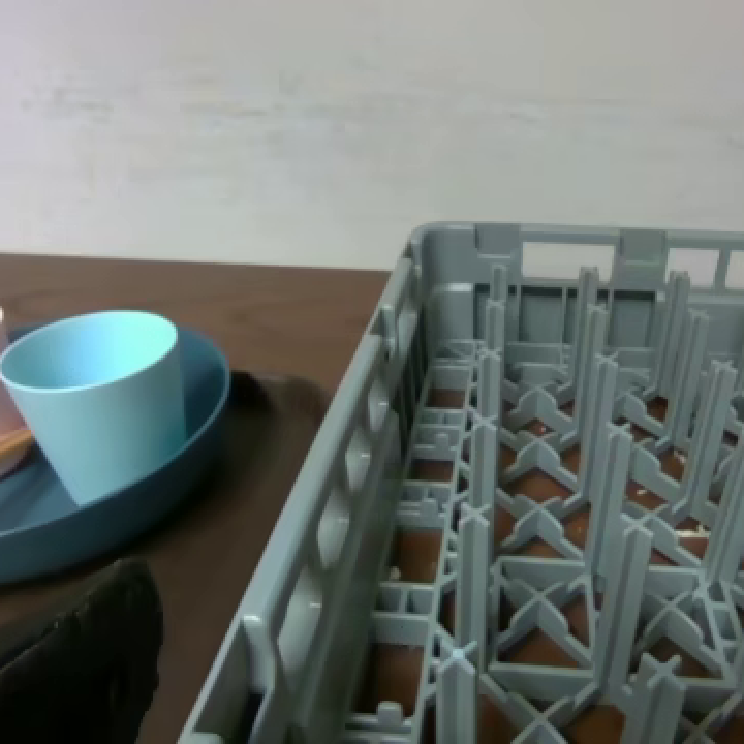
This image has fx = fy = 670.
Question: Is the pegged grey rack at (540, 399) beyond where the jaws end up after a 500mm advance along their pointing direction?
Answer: no

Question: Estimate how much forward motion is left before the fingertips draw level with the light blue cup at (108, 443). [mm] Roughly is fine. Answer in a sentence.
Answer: The remaining forward travel before the fingers are even with the light blue cup at (108, 443) is 186mm.

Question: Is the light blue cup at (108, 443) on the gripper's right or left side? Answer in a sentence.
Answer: The side of the gripper that the light blue cup at (108, 443) is on is the left.

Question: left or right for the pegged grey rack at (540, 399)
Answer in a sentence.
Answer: To grasp the pegged grey rack at (540, 399), the jaws have to slide right.

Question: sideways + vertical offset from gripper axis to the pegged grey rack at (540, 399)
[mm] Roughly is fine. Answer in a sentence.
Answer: The in-plane displacement from the gripper axis to the pegged grey rack at (540, 399) amounts to 40mm to the right and 114mm down.

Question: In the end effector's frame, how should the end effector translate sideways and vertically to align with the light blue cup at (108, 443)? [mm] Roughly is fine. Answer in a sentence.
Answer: To line the gripper up with the light blue cup at (108, 443) in its own frame, it should move 164mm to the left and 83mm down.

